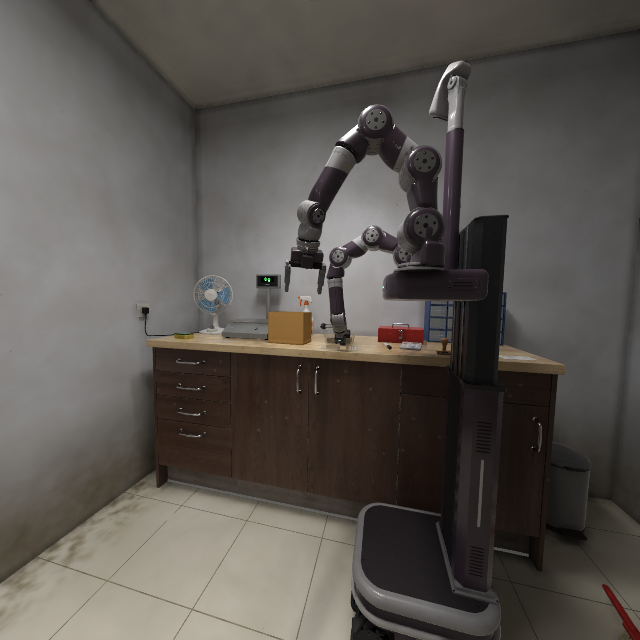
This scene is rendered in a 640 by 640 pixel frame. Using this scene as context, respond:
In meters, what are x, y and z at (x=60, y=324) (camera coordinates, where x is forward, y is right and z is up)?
(1.195, -1.203, -0.021)

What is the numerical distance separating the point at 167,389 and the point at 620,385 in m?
2.607

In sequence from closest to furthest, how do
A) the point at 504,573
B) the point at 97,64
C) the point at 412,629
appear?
the point at 412,629 < the point at 504,573 < the point at 97,64

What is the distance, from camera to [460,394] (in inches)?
32.11

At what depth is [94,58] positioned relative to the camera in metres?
1.299

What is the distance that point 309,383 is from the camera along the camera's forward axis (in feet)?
4.252

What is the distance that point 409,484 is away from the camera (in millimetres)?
1213

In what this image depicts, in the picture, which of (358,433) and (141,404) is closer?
(358,433)

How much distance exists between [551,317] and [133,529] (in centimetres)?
254.3

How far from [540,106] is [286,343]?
1981mm

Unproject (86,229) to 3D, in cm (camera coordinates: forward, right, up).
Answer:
(128.8, -116.6, 45.2)

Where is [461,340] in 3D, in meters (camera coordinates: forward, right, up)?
(0.823, 0.451, -0.065)

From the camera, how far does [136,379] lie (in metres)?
1.579

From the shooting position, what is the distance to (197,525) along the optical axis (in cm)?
130.7

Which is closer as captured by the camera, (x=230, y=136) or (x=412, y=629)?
(x=412, y=629)

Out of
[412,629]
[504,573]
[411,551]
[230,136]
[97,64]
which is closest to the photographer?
[412,629]

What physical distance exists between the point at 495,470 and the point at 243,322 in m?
1.376

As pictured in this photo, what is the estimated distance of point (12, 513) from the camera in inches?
41.62

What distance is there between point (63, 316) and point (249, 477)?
1.214 m

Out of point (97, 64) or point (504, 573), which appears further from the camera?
point (97, 64)

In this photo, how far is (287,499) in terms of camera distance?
56.61 inches

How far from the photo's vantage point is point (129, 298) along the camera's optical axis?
59.79 inches

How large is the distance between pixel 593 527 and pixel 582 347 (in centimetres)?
93.6
